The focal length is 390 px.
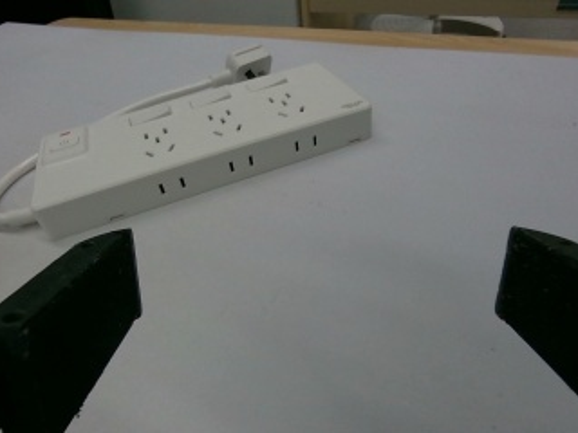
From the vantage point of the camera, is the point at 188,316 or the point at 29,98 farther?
the point at 29,98

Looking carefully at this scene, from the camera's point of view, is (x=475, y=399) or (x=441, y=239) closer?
(x=475, y=399)

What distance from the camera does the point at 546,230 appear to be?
19.6 cm

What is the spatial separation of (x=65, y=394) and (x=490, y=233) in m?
0.193

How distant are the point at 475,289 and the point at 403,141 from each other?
122 mm

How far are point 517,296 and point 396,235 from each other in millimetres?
114

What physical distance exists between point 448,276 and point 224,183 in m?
0.140

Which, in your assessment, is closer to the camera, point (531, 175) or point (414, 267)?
point (414, 267)

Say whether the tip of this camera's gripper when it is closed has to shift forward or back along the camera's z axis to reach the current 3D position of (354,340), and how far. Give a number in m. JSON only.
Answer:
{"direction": "forward", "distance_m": 0.051}

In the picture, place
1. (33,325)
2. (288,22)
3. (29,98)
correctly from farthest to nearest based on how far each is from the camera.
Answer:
1. (288,22)
2. (29,98)
3. (33,325)

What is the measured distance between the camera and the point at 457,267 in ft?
0.606

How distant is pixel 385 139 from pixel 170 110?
0.493ft

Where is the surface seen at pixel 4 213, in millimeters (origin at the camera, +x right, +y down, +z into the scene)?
(-171, -2, 231)

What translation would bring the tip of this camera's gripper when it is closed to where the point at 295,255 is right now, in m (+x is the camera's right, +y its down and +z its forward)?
(-0.004, 0.013, 0.087)

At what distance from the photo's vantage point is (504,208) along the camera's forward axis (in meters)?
0.209

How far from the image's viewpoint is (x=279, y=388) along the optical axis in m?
0.151

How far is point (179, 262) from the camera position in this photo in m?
0.204

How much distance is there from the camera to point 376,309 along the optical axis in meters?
0.172

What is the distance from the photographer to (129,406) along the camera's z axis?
0.151m

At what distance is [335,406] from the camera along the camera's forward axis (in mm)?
144

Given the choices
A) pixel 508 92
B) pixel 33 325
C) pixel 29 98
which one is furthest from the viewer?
pixel 29 98

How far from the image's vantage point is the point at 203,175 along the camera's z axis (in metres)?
0.238

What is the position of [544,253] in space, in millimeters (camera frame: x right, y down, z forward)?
(53, 8, 82)

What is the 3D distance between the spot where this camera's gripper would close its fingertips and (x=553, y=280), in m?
0.057

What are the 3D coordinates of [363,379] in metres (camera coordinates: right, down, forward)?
(0.029, 0.063, 0.151)

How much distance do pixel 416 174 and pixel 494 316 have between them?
3.92 inches

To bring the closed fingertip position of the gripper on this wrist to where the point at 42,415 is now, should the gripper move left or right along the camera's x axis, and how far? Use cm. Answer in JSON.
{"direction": "left", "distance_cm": 4.5}
